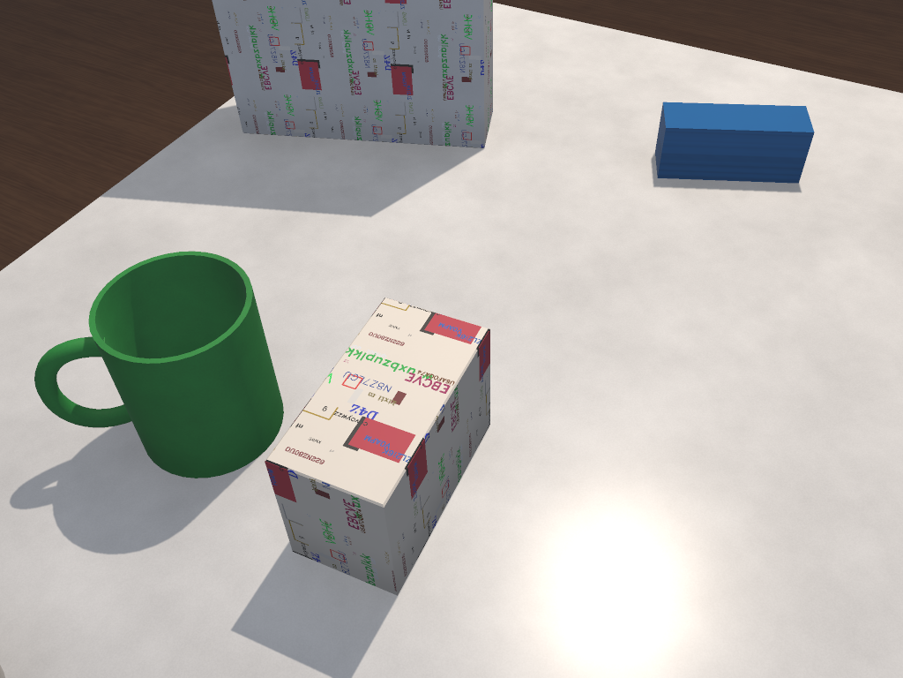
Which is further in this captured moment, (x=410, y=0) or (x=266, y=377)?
(x=410, y=0)

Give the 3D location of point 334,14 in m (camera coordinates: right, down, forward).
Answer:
(-0.080, -0.222, 0.603)

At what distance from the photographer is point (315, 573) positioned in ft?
1.380

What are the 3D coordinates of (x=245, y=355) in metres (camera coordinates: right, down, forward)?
(-0.099, 0.008, 0.425)

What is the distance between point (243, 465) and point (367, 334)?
106 mm

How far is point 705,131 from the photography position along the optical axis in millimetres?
598

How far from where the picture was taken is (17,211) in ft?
5.789

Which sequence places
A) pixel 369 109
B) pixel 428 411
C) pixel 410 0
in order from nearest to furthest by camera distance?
pixel 428 411 → pixel 410 0 → pixel 369 109

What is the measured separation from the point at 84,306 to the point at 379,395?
258 mm

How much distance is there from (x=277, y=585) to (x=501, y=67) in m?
0.493

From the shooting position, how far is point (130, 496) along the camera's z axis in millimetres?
455

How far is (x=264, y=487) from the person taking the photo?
1.495 ft

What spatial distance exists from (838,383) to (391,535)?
0.902 feet

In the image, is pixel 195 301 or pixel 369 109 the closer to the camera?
pixel 195 301

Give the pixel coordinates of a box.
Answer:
[384, 443]

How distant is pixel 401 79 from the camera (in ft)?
2.069

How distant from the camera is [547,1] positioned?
2.328 m

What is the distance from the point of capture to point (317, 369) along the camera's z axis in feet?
1.680
